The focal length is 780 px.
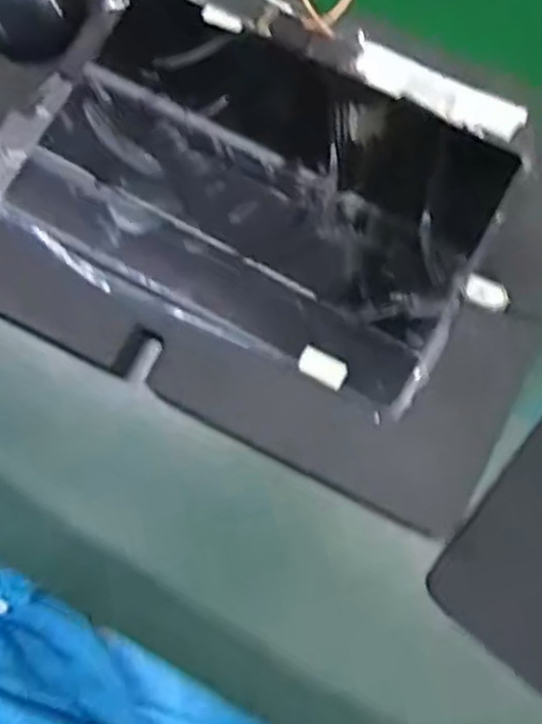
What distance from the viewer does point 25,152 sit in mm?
443

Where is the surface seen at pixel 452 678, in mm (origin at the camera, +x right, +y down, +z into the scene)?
(99, 172, 436)

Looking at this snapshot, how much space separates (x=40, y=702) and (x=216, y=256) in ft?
0.829

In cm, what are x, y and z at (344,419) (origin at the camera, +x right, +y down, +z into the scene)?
(3.9, 3.1, 41.7)

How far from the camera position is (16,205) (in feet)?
1.452

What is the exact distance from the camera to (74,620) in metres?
0.528

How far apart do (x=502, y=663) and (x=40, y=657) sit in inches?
10.20

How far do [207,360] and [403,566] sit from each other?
17.2 centimetres

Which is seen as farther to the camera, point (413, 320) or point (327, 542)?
point (327, 542)

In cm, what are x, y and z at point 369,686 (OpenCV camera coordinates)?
(5.5, 18.1, 44.6)

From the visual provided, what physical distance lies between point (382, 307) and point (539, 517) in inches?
6.11

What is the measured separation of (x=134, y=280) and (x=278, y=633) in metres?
0.223

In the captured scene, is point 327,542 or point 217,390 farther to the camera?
point 327,542

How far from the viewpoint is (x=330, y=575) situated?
0.476m

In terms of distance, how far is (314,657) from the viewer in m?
0.461

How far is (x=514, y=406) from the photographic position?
0.429 m

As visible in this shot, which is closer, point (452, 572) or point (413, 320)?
point (413, 320)

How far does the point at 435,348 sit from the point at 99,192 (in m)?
0.206

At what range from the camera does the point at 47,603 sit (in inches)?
19.68

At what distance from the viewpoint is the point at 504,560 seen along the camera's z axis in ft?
1.478

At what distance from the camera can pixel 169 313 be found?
1.389 ft
